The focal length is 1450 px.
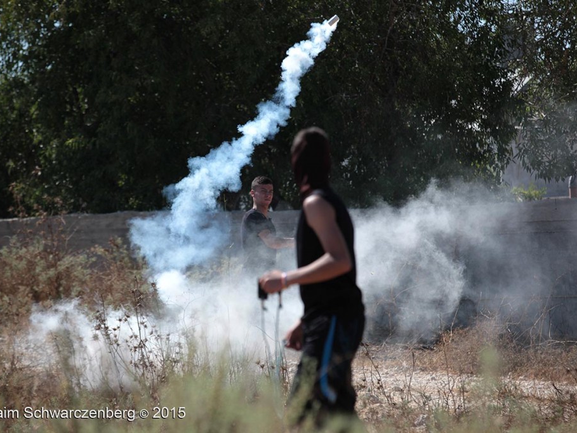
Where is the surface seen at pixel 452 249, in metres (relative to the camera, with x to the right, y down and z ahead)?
(2.10, 0.43, 18.52)

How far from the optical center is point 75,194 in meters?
27.3

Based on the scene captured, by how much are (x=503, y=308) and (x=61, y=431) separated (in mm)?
9550

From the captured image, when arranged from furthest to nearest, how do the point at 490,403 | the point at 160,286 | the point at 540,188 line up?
the point at 540,188
the point at 160,286
the point at 490,403

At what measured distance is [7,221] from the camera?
1008 inches

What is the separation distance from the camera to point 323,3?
23485 millimetres

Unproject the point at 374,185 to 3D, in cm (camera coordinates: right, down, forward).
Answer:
(140, -51, 2347)

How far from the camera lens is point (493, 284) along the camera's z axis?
59.7 feet

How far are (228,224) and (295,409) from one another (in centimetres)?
1461

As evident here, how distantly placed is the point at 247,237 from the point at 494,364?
16.3 ft

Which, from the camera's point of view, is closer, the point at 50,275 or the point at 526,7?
the point at 50,275

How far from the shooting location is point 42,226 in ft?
79.5

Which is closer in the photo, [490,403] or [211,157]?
[490,403]

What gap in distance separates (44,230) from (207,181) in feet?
11.9

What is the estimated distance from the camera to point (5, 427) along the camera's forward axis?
10451mm

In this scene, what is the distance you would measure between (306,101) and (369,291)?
616 cm

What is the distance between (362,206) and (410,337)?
6.06 metres

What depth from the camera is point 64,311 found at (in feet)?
52.4

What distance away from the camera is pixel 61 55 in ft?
87.8

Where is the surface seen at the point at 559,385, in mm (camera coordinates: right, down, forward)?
(2405, 1501, 12862)

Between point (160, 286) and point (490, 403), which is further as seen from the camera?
point (160, 286)

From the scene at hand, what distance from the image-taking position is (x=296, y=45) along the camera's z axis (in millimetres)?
20703

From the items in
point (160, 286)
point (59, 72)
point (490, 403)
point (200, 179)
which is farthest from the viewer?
point (59, 72)
